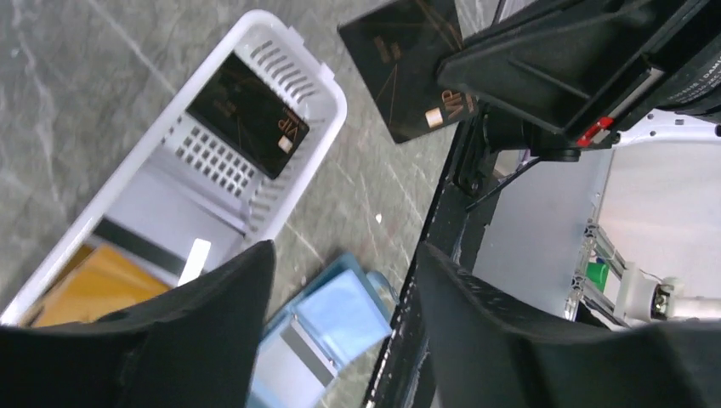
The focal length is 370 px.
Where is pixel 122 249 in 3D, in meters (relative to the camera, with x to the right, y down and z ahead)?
(-0.148, 0.027, 0.227)

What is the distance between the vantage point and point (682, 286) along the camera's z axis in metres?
0.92

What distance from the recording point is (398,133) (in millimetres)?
223

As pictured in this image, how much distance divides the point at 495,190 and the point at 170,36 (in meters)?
0.41

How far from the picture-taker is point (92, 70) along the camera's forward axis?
0.744ft

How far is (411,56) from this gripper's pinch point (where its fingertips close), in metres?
0.10

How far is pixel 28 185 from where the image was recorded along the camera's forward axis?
8.37 inches

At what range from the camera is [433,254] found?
0.402 ft

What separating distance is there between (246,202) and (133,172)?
0.09 m

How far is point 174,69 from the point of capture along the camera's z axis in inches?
10.10

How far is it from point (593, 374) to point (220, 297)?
0.254ft

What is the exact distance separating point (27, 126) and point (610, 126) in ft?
1.07

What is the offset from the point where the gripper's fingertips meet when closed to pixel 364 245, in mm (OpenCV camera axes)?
(11, 23, 237)

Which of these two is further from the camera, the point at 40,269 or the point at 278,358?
the point at 278,358

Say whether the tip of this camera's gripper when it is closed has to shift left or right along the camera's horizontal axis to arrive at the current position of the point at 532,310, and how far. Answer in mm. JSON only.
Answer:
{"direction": "right", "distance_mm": 45}

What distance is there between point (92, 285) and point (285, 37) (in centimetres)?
20.1

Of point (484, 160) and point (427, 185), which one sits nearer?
point (427, 185)

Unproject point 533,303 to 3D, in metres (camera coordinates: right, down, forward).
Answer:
(0.317, 0.176, 0.664)

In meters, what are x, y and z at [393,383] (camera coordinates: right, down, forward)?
(0.040, 0.210, 0.432)

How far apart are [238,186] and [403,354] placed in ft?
0.94

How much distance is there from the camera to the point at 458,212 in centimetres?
48.4

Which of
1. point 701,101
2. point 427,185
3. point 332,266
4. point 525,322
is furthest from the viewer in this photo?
point 427,185

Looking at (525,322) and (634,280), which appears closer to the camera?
(525,322)

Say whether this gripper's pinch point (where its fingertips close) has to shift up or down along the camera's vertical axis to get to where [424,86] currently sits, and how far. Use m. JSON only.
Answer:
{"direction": "up", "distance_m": 0.083}

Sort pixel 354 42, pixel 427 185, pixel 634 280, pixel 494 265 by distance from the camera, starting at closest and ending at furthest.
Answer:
pixel 354 42 < pixel 427 185 < pixel 494 265 < pixel 634 280

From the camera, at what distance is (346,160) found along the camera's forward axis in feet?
1.18

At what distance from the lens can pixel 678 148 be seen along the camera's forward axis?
1.22m
